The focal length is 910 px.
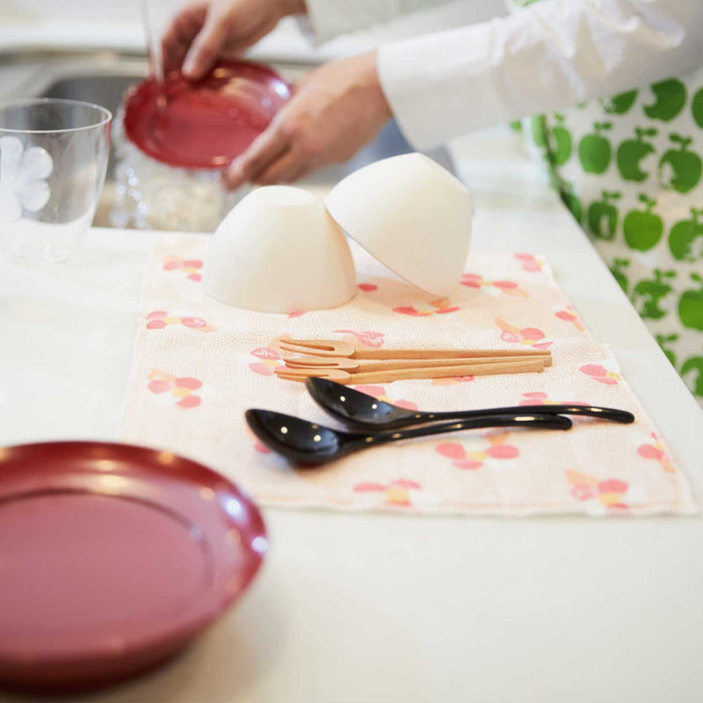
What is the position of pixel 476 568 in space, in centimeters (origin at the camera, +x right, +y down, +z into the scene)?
(7, 12, 52)

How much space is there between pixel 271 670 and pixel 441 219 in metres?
0.49

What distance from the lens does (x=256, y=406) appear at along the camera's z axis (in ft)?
2.16

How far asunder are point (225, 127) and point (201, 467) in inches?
36.0

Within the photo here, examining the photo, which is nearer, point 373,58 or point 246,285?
point 246,285

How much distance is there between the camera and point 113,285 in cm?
88

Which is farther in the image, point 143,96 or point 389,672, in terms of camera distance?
point 143,96

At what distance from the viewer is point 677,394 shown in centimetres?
74

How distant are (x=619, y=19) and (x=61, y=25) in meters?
1.25

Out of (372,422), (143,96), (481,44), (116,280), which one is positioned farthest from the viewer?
(143,96)

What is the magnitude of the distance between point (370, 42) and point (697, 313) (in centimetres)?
112

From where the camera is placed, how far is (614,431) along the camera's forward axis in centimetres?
66

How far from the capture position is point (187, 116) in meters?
1.30

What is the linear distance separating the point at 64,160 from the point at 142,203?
0.35 meters

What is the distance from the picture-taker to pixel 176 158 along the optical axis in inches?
48.4

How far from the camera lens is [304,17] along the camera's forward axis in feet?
4.80

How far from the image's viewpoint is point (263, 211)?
2.60ft

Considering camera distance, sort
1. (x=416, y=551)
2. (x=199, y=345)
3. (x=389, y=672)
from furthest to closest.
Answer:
(x=199, y=345), (x=416, y=551), (x=389, y=672)

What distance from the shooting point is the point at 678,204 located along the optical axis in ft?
3.53

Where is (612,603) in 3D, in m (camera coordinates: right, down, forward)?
(0.14, 0.14, 0.51)

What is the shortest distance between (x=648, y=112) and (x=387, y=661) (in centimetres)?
85

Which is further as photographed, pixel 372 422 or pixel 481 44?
pixel 481 44

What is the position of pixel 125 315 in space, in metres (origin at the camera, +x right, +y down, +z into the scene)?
(-0.20, -0.03, 0.81)
